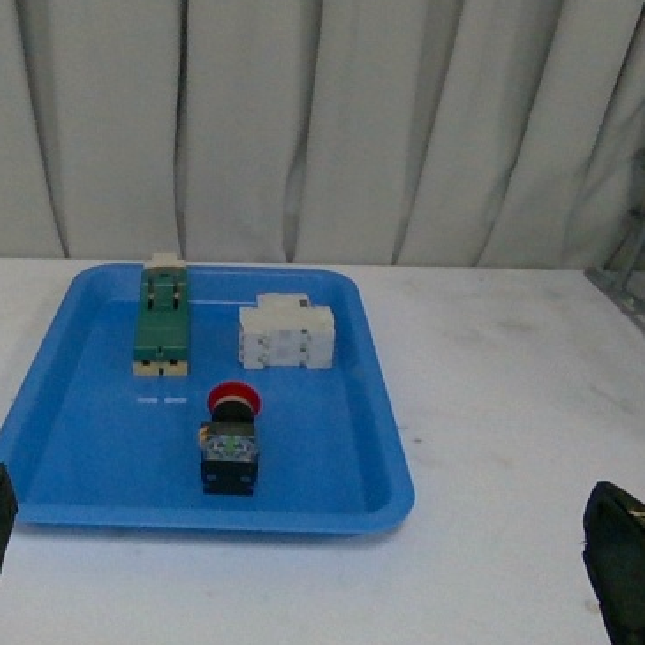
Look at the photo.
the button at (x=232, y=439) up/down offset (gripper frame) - 22.2 cm down
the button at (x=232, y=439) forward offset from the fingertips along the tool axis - 28.2 cm
